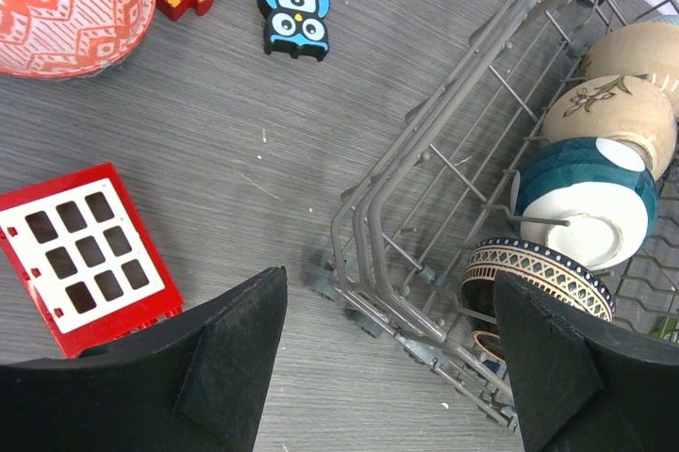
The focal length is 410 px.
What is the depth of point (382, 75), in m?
0.363
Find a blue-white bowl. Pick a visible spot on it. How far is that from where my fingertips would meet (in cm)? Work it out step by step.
Where the fingertips would meet: at (389, 277), depth ~ 14.9 cm
Blue-white bowl: at (583, 183), depth ~ 29.3 cm
Ahead = object depth - fingertip depth = 29.3 - 14.9 = 14.4 cm
Right of the fingertips ~ 13.8 cm
Down from the fingertips ~ -5.1 cm
Distance = sqrt(ahead**2 + right**2 + down**2) = sqrt(14.4**2 + 13.8**2 + (-5.1)**2) = 20.6 cm
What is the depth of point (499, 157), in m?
0.415
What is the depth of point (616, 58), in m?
0.378
